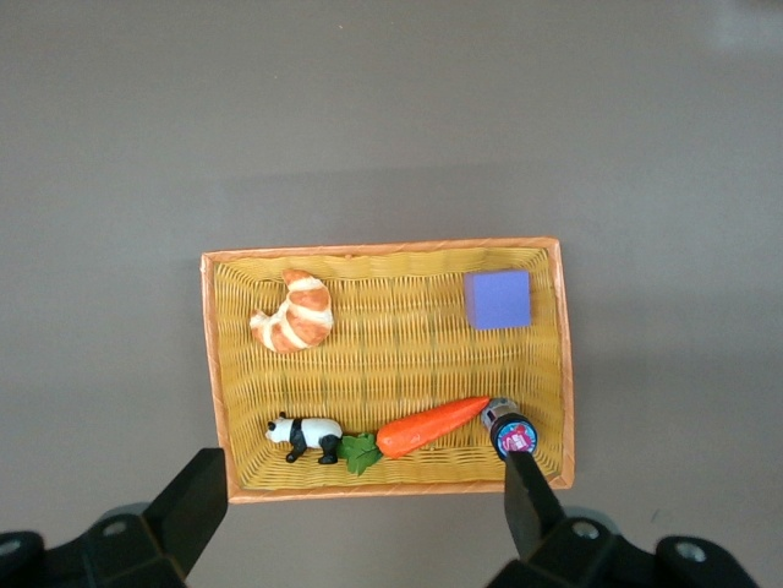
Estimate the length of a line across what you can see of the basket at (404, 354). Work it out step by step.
Actual size ≈ 39.6 cm
Opposite edges: (211, 377), (570, 361)
Size in pixels = √((570 - 211)² + (377 - 361)²) = 359 px
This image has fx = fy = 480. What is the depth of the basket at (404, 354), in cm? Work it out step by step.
Distance = focal length · actual size / size in pixels = 480 · 39.6 / 359 = 52.9 cm
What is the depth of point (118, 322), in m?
0.584
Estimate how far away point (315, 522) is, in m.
0.598
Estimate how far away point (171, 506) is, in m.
0.116
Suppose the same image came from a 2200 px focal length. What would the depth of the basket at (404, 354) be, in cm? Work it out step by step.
Distance = focal length · actual size / size in pixels = 2200 · 39.6 / 359 = 242.7 cm
